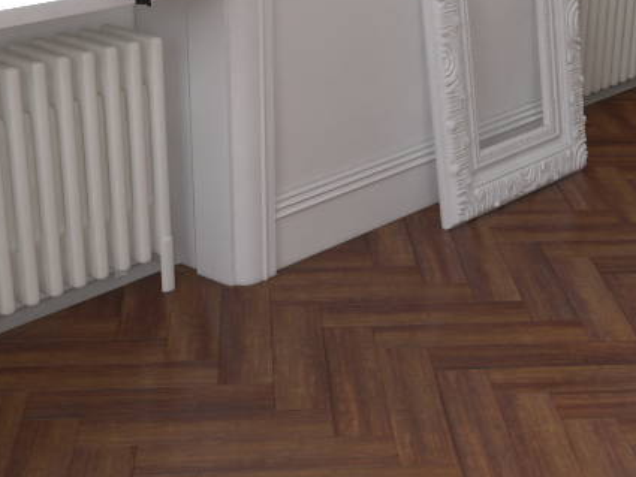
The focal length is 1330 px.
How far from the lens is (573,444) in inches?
118

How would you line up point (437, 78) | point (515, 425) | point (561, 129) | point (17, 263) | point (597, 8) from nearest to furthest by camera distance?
point (515, 425)
point (17, 263)
point (437, 78)
point (561, 129)
point (597, 8)

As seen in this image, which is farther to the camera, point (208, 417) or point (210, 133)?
point (210, 133)

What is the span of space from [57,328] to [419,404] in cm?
102

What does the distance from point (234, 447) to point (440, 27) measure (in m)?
1.62

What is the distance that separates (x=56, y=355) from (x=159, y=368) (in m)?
0.27

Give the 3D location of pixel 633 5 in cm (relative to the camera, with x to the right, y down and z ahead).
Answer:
(130, -97, 539)

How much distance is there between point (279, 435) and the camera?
3.05 meters

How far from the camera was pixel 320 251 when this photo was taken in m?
4.06

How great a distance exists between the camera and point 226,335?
11.6ft

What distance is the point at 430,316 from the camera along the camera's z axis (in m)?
3.63

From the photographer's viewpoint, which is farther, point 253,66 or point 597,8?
point 597,8

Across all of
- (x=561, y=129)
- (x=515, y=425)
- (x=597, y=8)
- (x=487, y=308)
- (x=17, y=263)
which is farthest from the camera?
(x=597, y=8)

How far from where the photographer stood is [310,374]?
3325mm

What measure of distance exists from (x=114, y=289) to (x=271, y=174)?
55 centimetres

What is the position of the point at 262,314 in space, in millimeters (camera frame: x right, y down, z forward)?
(-148, 208, 3649)

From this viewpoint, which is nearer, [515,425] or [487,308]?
[515,425]

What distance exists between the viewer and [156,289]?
380 cm

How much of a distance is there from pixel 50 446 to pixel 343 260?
4.08 ft

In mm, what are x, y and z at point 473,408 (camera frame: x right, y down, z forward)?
(373, 409, 3157)

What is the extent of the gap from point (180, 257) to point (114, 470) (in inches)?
44.8

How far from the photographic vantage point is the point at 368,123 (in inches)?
161

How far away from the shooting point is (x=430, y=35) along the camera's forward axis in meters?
4.06
